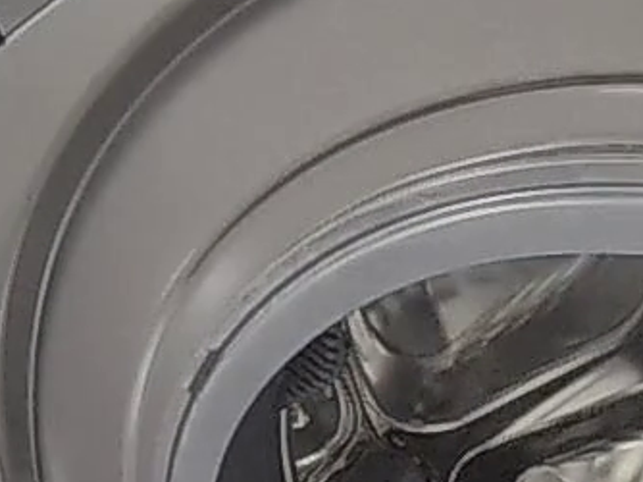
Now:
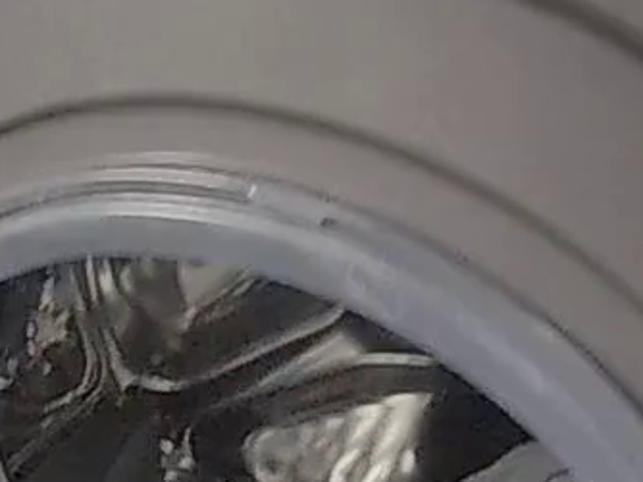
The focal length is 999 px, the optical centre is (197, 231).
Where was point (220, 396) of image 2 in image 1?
[483, 438]
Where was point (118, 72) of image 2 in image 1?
[520, 49]
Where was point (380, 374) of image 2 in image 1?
out of view
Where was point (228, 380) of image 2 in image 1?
[491, 421]
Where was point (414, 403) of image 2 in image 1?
out of view
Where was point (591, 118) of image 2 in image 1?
out of view
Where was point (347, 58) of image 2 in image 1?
out of view
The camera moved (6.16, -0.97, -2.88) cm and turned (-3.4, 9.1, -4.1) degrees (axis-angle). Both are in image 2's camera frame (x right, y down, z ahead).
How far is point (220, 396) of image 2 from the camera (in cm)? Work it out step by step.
Same point in image 1: (483, 438)
Lens distortion: too large to triangulate
Depth by eye ≈ 67.4 cm
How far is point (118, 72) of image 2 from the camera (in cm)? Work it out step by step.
Same point in image 1: (520, 49)
Lens distortion: too large to triangulate
Depth by eye ≈ 25.5 cm
